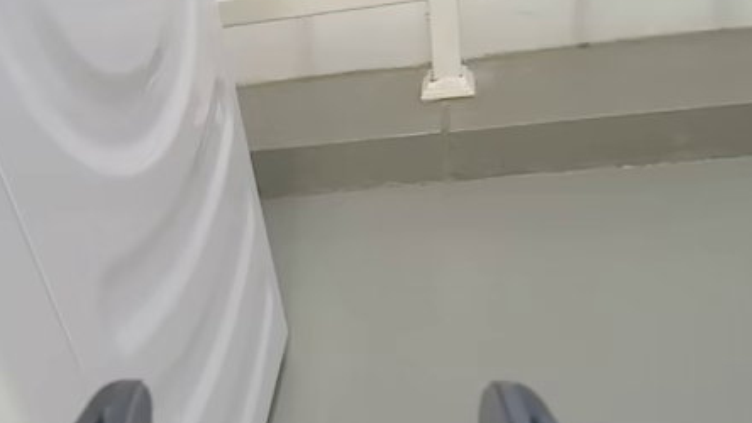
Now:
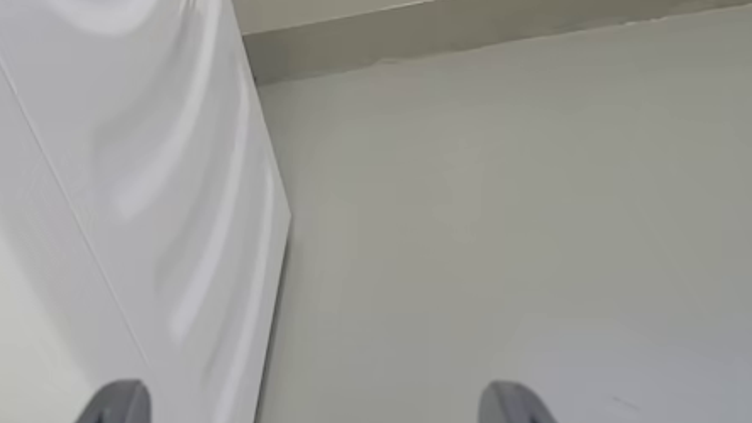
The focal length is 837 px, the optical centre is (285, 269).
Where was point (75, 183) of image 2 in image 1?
[75, 323]
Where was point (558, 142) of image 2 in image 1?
[552, 281]
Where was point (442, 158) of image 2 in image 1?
[439, 287]
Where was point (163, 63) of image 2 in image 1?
[171, 198]
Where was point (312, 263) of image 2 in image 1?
[304, 385]
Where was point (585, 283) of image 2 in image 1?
out of view
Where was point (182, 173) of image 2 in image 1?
[181, 304]
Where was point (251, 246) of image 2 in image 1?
[244, 369]
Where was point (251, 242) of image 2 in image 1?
[245, 366]
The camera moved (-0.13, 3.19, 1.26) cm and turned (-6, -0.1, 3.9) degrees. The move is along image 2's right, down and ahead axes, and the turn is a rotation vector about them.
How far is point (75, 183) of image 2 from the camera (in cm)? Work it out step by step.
Same point in image 1: (75, 323)
Lens distortion: small
Without the rotation = (75, 323) rotated by (6, 0.1, -3.9) degrees = (78, 249)
Parallax in y = 249 - 183 = 66 px
Pixels from centre = 249 - 269 = -20 px
Depth = (focal length · move down - pixels from centre · move ahead) / parallax = (837 · 3.19 - (-20) · 1.26) / 66 = (2670.03 - (-25.2)) / 66 = 2695.23 / 66 = 40.8 cm
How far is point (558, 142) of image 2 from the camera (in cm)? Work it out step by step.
Same point in image 1: (552, 281)
Lens distortion: small
Without the rotation = (552, 281) rotated by (6, 0.1, -3.9) degrees = (552, 175)
Parallax in y = 175 - 142 = 33 px
Pixels from centre = 175 - 269 = -94 px
Depth = (focal length · move down - pixels from centre · move ahead) / parallax = (837 · 3.19 - (-94) · 1.26) / 33 = (2670.03 - (-118.44)) / 33 = 2788.47 / 33 = 84.5 cm
